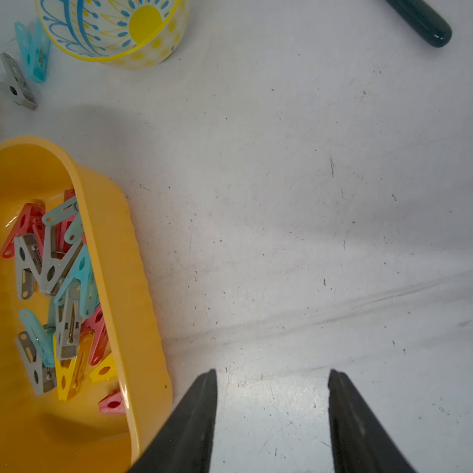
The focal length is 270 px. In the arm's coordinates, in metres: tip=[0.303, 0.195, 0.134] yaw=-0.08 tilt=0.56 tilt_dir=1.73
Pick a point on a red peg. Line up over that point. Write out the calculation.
Red peg: at (112, 403)
Spot straight below the gripper: (297, 316)
Error right in the image ~ -0.158 m
Error up in the image ~ -0.073 m
Image right, in the arm's axes = (cos(yaw), sin(yaw)) = (cos(-0.08), sin(-0.08)) = (0.997, -0.080)
Image up, in the arm's axes = (-sin(yaw), cos(yaw)) = (0.080, 0.997)
Move = error right * image right + error up * image up = -0.158 * (0.997, -0.080) + (-0.073) * (0.080, 0.997) = (-0.163, -0.060) m
New position = tip + move = (0.303, 0.195) + (-0.163, -0.060) = (0.140, 0.135) m
Length of the move = sqrt((-0.163)**2 + (-0.060)**2) = 0.174 m
Lined up already (within 0.02 m)? 0.174 >= 0.02, so no
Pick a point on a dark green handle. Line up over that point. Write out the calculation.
Dark green handle: at (433, 28)
Spot straight below the gripper: (297, 316)
Error right in the image ~ 0.100 m
Error up in the image ~ 0.201 m
Image right, in the arm's axes = (cos(yaw), sin(yaw)) = (cos(-0.08), sin(-0.08)) = (0.997, -0.080)
Image up, in the arm's axes = (-sin(yaw), cos(yaw)) = (0.080, 0.997)
Move = error right * image right + error up * image up = 0.100 * (0.997, -0.080) + 0.201 * (0.080, 0.997) = (0.116, 0.192) m
New position = tip + move = (0.303, 0.195) + (0.116, 0.192) = (0.419, 0.387) m
Length of the move = sqrt(0.116**2 + 0.192**2) = 0.224 m
Lined up already (within 0.02 m)? 0.224 >= 0.02, so no
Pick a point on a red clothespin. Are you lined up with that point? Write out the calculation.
Red clothespin: at (28, 224)
Spot straight below the gripper: (297, 316)
Error right in the image ~ -0.247 m
Error up in the image ~ 0.072 m
Image right, in the arm's axes = (cos(yaw), sin(yaw)) = (cos(-0.08), sin(-0.08)) = (0.997, -0.080)
Image up, in the arm's axes = (-sin(yaw), cos(yaw)) = (0.080, 0.997)
Move = error right * image right + error up * image up = -0.247 * (0.997, -0.080) + 0.072 * (0.080, 0.997) = (-0.240, 0.092) m
New position = tip + move = (0.303, 0.195) + (-0.240, 0.092) = (0.063, 0.287) m
Length of the move = sqrt((-0.240)**2 + 0.092**2) = 0.257 m
Lined up (within 0.02 m)? 0.257 >= 0.02, so no
